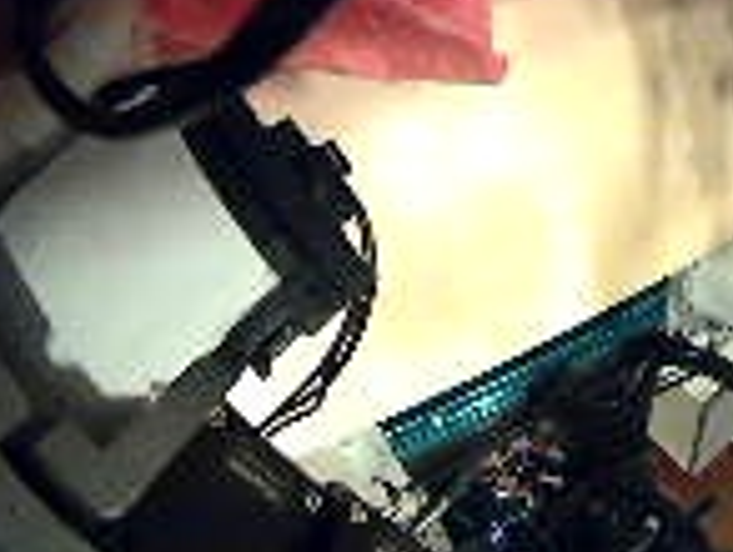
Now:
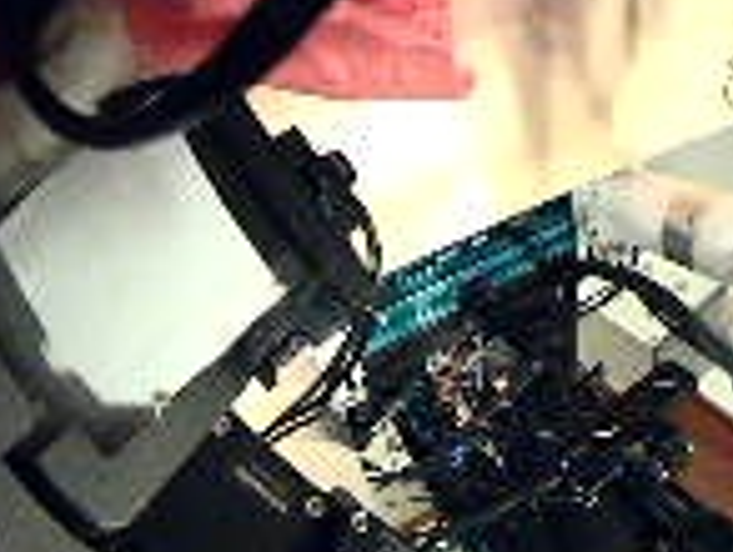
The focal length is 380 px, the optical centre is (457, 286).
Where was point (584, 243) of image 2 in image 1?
[675, 321]
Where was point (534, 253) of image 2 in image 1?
[617, 331]
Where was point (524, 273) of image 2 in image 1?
[604, 354]
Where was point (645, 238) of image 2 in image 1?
out of view
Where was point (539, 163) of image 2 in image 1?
[657, 237]
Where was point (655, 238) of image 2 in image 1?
out of view
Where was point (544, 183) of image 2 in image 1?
[659, 261]
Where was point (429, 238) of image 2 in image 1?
[518, 339]
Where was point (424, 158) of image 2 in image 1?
[524, 234]
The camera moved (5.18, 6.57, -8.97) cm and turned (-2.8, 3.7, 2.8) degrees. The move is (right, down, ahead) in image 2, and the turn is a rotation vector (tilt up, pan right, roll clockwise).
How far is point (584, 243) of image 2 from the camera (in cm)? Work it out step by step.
In image 1: (675, 321)
Lens distortion: too large to triangulate
Estimated depth: about 50.4 cm
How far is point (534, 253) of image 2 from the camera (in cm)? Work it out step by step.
In image 1: (617, 331)
Lens distortion: too large to triangulate
Estimated depth: about 48.3 cm
